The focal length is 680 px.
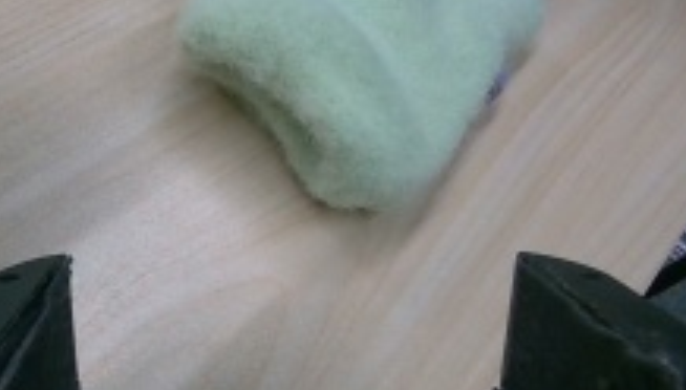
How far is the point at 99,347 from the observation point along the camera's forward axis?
11.9 centimetres

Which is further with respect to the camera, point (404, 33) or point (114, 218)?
point (404, 33)

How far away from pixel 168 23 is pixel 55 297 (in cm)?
10.8

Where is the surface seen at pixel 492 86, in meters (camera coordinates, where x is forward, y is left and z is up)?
(0.190, -0.038, 0.028)

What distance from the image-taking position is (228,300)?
0.135 m

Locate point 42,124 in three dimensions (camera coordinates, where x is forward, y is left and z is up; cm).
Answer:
(14.3, 6.6, 1.6)

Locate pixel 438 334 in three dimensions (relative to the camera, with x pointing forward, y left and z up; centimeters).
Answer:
(15.1, -2.0, -3.1)

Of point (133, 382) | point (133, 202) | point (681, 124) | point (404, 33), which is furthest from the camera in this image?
point (681, 124)

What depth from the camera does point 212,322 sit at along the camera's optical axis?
131mm

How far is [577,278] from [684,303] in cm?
122.1

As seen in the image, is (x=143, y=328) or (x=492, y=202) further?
(x=492, y=202)

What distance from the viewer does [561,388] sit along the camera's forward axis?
0.284 ft

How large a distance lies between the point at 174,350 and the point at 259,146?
0.057 m

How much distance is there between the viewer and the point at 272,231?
0.149 meters

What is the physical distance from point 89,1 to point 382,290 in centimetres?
10.3

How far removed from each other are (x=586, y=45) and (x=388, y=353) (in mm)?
142

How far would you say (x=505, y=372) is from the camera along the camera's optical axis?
10.0cm

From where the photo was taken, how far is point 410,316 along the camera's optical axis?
151 mm

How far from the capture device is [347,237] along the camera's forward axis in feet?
0.513

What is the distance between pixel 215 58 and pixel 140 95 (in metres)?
0.021

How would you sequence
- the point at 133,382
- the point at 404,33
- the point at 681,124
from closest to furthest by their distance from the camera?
the point at 133,382, the point at 404,33, the point at 681,124

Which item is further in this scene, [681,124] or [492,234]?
[681,124]

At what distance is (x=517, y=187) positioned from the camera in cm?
18.8
